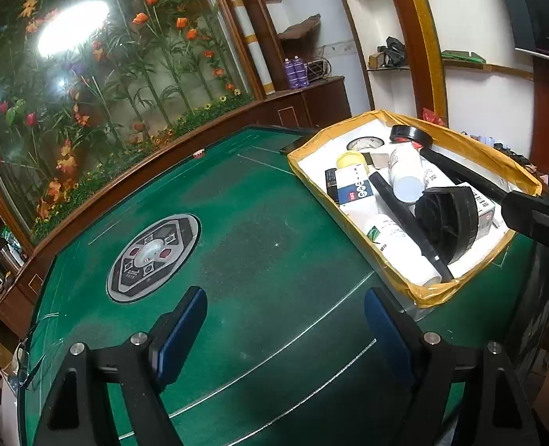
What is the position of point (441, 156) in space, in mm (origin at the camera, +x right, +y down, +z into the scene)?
(194, -78, 225)

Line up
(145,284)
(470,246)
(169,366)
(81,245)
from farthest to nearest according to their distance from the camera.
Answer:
(81,245)
(145,284)
(470,246)
(169,366)

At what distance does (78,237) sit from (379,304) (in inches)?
32.52

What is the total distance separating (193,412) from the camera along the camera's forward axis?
0.139 metres

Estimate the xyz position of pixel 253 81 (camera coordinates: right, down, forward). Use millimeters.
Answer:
(-144, -891, 1333)

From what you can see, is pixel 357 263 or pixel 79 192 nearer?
pixel 357 263

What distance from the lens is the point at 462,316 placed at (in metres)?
0.127

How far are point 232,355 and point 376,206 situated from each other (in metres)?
0.178

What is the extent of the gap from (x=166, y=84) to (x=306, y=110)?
88.7 cm

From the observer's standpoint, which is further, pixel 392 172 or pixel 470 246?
pixel 392 172

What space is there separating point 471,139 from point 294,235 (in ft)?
0.791

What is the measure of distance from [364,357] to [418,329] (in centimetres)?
8.8

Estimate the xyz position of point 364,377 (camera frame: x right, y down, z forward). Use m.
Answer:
(0.059, 0.104, 0.129)

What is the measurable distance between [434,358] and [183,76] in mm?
1570

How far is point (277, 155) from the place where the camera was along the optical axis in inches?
18.84

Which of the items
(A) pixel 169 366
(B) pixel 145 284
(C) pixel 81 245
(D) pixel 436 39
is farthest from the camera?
(D) pixel 436 39

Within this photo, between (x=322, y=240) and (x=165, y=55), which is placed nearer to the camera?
(x=322, y=240)

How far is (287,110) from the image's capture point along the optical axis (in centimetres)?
142.4

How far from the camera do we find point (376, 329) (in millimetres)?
90

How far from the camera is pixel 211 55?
3.932 feet

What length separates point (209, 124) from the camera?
1.294 meters

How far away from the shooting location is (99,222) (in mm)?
587

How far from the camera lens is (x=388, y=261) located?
15.4cm
